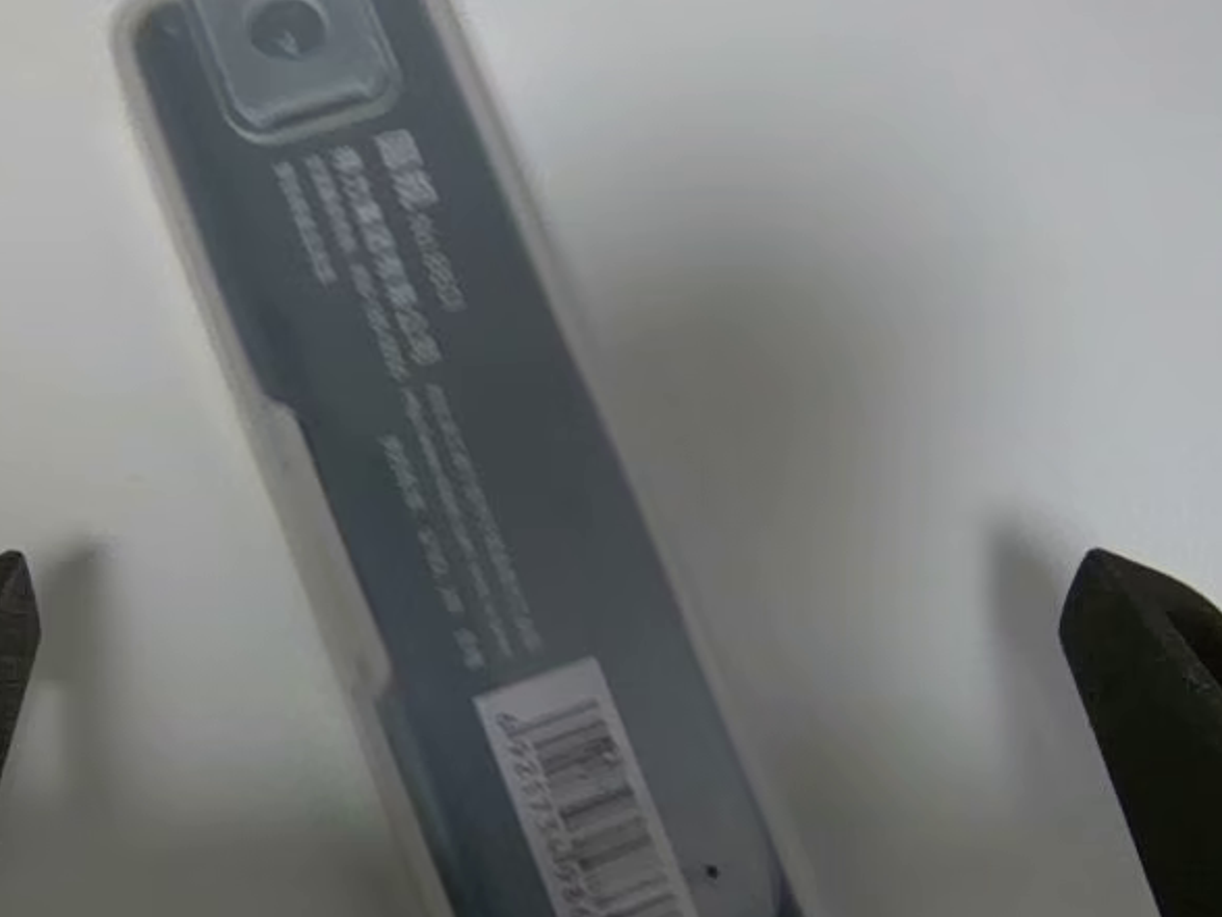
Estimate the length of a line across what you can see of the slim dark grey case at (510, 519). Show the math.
True size ≈ 3.7 cm
Edges: (307, 598), (629, 473)
Size in pixels = √((629 - 307)² + (598 - 473)²) = 345 px
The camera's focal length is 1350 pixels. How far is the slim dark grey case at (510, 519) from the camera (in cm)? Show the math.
Distance from the camera = focal length · true size / size in pixels = 1350 · 3.7 / 345 = 14.5 cm
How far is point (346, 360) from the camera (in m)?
0.14
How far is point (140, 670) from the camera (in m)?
0.15
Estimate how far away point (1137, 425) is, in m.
0.18
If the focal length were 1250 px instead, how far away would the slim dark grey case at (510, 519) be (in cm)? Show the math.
Distance from the camera = focal length · true size / size in pixels = 1250 · 3.7 / 345 = 13.4 cm
